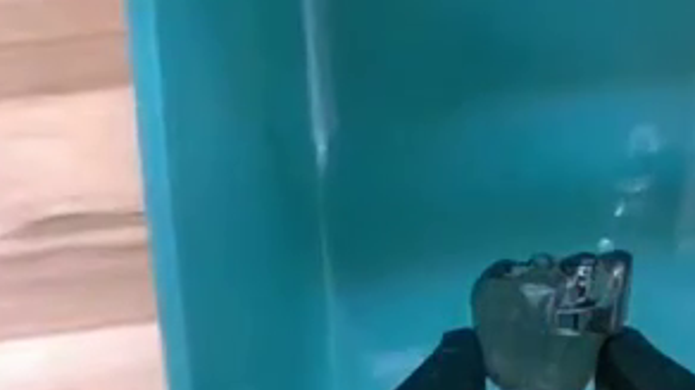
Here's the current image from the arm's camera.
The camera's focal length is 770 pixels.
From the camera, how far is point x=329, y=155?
I'd estimate 14.1 centimeters.
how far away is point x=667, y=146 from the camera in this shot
It's 13.6 centimeters away.
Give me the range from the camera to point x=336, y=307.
Estimated at 14.6 centimeters.
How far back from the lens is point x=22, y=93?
Point x=22, y=93 sits about 14.7 centimeters away.
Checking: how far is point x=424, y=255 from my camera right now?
It's about 14.3 centimeters away.
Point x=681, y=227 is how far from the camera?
13.8 centimeters from the camera.
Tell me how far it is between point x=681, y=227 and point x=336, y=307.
Straight line: 6.7 centimeters.
